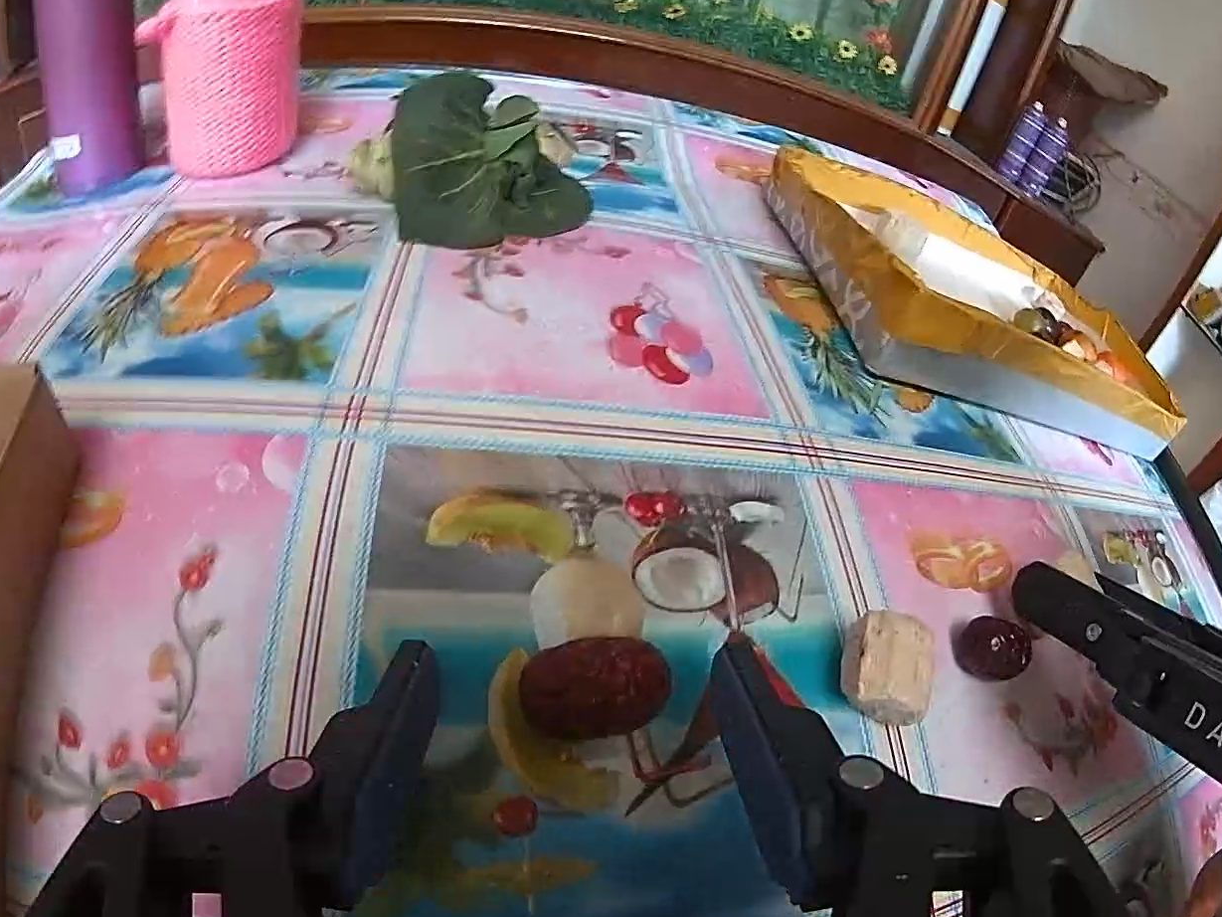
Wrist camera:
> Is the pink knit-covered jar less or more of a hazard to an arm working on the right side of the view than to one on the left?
less
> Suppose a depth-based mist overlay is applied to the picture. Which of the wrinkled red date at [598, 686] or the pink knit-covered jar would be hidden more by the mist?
the pink knit-covered jar
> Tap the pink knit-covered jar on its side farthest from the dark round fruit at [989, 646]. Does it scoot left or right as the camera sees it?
right
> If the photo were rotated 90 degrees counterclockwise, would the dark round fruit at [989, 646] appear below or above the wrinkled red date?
above
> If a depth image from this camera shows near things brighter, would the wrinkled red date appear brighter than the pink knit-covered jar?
yes
